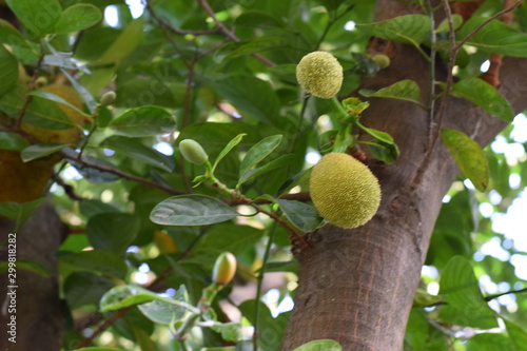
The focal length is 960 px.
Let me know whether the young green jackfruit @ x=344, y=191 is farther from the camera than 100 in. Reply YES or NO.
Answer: NO
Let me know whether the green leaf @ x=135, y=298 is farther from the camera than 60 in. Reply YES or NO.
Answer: NO
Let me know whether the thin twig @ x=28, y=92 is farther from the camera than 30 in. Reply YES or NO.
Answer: YES
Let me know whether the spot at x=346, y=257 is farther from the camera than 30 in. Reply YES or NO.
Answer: YES
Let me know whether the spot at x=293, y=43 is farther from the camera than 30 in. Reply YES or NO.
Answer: YES
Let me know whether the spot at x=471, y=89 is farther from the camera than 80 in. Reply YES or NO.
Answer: NO
